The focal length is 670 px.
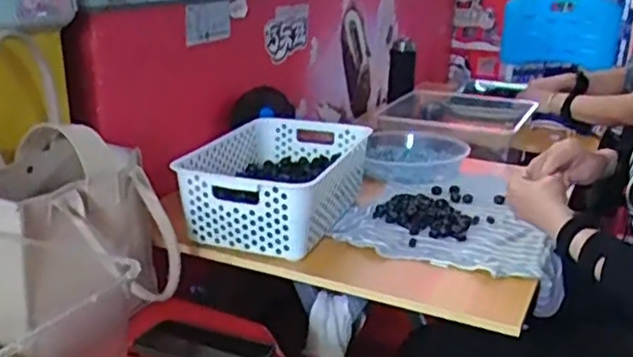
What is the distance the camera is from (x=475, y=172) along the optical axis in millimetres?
1048

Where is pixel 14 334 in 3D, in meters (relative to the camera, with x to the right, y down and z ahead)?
(-0.344, 0.177, 0.759)

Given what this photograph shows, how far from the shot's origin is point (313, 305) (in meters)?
1.000

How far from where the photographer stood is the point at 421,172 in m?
1.072

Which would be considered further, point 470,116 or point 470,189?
point 470,116

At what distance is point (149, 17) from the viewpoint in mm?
1069

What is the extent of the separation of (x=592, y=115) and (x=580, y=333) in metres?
0.462

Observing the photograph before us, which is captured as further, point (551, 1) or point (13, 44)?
point (551, 1)

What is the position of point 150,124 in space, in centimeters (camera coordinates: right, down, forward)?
(-28.9, -9.4, 117.1)

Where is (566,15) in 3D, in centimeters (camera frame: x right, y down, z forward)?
(45.2, -29.4, 121.9)

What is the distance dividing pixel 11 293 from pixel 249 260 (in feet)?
0.943

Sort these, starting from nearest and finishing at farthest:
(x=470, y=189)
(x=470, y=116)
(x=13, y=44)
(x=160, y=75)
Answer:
(x=13, y=44), (x=470, y=189), (x=160, y=75), (x=470, y=116)

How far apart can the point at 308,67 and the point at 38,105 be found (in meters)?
0.664

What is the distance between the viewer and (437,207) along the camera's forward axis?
954 millimetres

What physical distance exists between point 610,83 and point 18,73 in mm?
906

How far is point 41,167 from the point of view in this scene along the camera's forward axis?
2.884ft

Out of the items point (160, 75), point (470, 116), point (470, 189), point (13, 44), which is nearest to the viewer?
point (13, 44)

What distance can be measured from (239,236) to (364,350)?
0.396m

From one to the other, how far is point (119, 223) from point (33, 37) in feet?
0.870

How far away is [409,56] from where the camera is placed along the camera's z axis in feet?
4.779

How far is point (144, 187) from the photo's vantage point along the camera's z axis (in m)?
0.845

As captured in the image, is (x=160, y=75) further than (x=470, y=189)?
Yes

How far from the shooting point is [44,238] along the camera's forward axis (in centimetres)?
74.4
